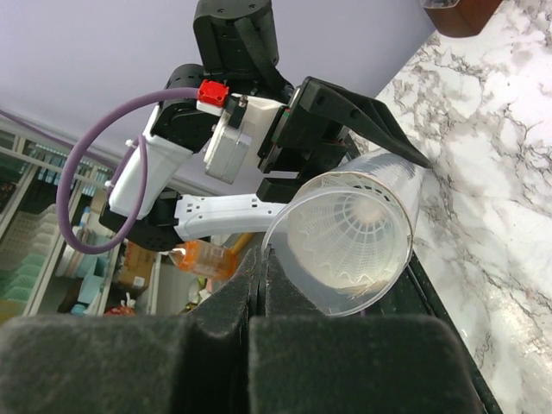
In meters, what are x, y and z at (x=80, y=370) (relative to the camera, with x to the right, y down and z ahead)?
(-0.018, 0.015, 0.031)

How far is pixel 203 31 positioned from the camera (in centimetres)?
28.7

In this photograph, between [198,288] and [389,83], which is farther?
[198,288]

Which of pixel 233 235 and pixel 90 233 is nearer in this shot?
pixel 233 235

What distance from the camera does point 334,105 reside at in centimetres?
26.2

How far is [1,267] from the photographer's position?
1.896 meters

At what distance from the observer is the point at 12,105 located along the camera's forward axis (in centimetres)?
62.6

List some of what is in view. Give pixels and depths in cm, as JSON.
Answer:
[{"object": "white latticed shuttlecock skirt", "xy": [345, 224], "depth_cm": 17.4}]

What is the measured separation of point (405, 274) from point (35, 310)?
205.5cm

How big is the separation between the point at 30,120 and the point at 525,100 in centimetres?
83.2

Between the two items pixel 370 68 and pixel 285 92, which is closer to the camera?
pixel 285 92

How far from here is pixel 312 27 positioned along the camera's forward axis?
62.9cm

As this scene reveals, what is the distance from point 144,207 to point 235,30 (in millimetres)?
289

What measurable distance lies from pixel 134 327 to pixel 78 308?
244.2 centimetres

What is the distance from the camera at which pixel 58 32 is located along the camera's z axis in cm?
55.7

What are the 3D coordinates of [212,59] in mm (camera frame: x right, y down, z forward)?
(-60, -136, 308)

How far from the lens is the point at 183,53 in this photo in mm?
612

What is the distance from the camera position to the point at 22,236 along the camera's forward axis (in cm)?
209.1
